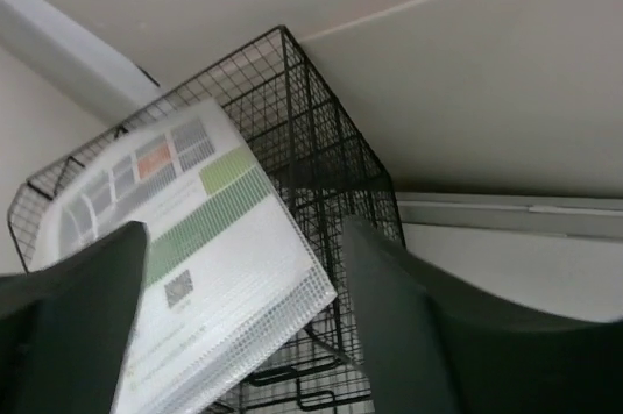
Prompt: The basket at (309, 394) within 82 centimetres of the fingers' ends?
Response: Yes

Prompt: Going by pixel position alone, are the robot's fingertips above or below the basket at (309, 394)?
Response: Above

